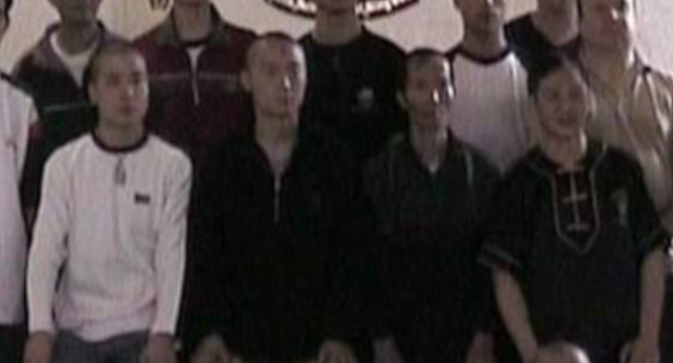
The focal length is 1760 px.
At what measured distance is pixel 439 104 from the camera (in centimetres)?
353

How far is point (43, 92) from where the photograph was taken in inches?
146

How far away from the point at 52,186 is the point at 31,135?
0.49 feet

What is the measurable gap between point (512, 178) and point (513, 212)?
2.8 inches

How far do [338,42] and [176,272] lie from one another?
1.91 ft

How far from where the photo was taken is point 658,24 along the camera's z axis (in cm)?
420

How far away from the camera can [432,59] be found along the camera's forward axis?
354 cm

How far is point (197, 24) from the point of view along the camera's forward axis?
3704mm

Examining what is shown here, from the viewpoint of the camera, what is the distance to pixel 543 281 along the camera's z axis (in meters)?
3.54

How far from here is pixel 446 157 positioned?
3.56 metres

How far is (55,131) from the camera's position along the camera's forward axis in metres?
3.66

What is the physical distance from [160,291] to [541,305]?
765 mm

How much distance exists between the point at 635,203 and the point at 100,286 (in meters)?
1.10

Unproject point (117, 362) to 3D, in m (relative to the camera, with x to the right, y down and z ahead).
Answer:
(-0.44, 0.37, 3.59)

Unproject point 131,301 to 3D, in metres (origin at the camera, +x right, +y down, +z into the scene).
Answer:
(-0.41, 0.24, 3.57)

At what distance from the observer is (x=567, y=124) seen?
139 inches

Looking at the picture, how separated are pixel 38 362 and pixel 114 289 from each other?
0.21 metres

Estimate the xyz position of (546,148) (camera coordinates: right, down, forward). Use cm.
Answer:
(42, -7, 355)
